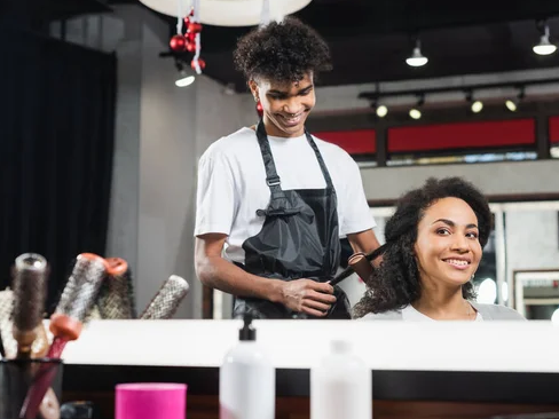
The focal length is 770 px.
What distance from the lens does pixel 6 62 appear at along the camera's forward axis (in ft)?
8.86

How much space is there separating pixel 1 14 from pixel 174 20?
0.81m

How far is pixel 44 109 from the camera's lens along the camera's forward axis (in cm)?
267

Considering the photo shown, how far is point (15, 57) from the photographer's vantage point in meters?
2.61

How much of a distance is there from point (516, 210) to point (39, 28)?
1.54m

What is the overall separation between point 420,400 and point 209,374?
1.30 feet

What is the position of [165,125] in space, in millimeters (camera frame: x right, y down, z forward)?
(-309, -229, 2094)

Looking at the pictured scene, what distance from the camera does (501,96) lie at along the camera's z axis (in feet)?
6.07

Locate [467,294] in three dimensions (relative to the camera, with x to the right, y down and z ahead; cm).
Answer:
(41, 18, 166)

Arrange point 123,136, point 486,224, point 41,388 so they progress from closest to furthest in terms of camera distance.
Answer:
1. point 41,388
2. point 486,224
3. point 123,136

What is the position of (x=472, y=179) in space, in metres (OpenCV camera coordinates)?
(0.45, -0.07, 1.78)

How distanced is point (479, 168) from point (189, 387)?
84 cm

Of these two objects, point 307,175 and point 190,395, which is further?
point 307,175

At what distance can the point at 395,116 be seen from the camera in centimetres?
190

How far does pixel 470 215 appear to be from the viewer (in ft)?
5.58

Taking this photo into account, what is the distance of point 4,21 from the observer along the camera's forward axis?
8.23 ft

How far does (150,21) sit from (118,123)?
337 millimetres

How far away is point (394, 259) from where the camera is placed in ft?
5.68

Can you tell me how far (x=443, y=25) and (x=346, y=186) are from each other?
489 millimetres

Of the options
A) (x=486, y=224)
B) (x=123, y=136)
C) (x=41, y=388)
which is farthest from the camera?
(x=123, y=136)

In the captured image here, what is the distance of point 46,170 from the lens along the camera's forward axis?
2.77 meters

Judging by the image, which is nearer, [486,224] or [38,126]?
[486,224]
